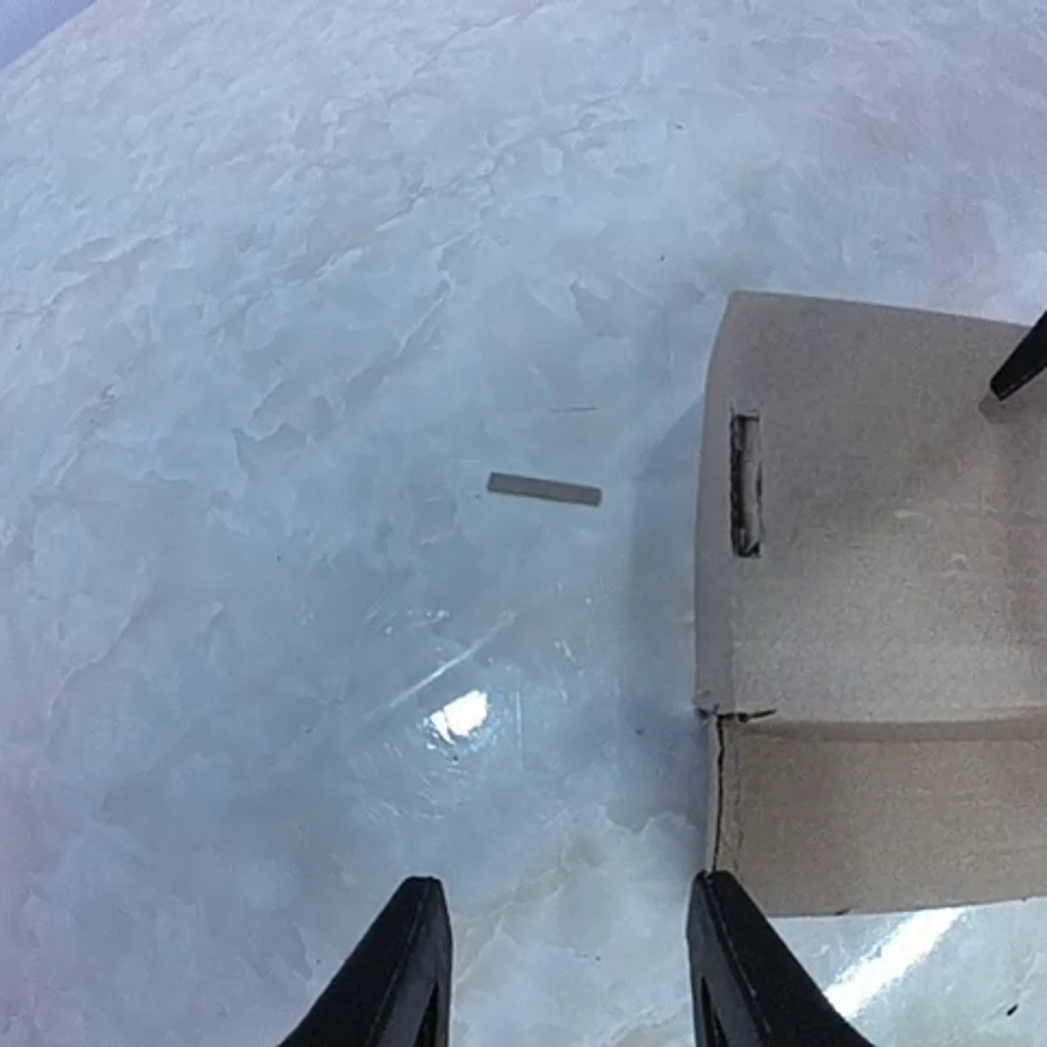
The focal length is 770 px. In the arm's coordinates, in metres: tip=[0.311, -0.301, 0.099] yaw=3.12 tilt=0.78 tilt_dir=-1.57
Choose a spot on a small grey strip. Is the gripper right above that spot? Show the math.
Small grey strip: at (502, 485)
Going straight down, the gripper lands at: (576, 846)
Error right in the image ~ -0.017 m
Error up in the image ~ 0.095 m
Image right, in the arm's axes = (cos(yaw), sin(yaw)) = (cos(3.12), sin(3.12)) = (-1.000, 0.022)
Image up, in the arm's axes = (-sin(yaw), cos(yaw)) = (-0.022, -1.000)
Move = error right * image right + error up * image up = -0.017 * (-1.000, 0.022) + 0.095 * (-0.022, -1.000) = (0.015, -0.095) m
Goal = tip + move = (0.311, -0.301) + (0.015, -0.095) = (0.326, -0.396) m
Length of the move = sqrt(0.015**2 + (-0.095)**2) = 0.096 m
Lined up (within 0.02 m)? 0.096 >= 0.02, so no
